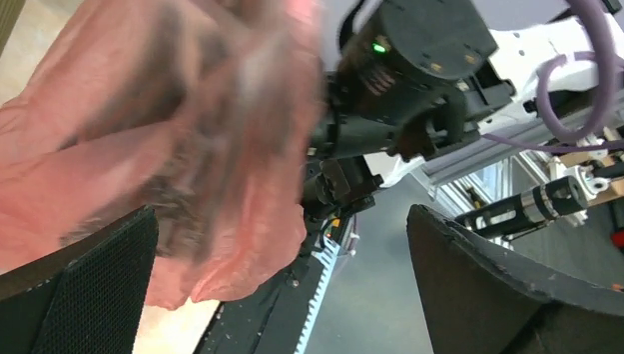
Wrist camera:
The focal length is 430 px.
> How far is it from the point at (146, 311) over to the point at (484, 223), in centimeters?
About 69.7 cm, straight-line.
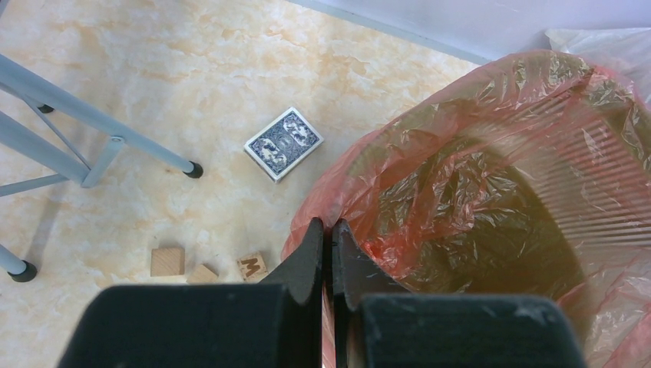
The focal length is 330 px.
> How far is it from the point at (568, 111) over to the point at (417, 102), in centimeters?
About 33.2 cm, straight-line.
